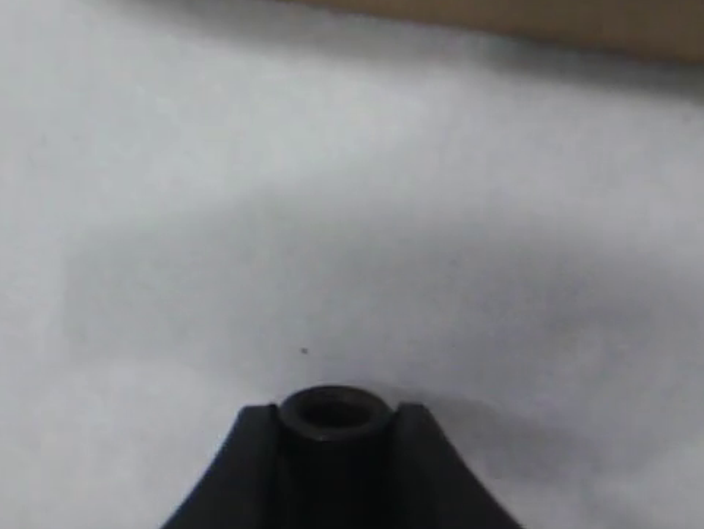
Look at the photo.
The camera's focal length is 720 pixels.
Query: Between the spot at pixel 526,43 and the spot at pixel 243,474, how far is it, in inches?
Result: 3.6 inches
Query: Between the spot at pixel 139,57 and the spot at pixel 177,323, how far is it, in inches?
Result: 2.0 inches
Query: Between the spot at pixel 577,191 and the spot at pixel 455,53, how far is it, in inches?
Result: 1.4 inches
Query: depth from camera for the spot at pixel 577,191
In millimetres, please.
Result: 142 millimetres
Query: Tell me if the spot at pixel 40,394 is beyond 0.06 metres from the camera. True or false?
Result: true
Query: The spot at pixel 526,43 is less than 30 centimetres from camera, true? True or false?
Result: true
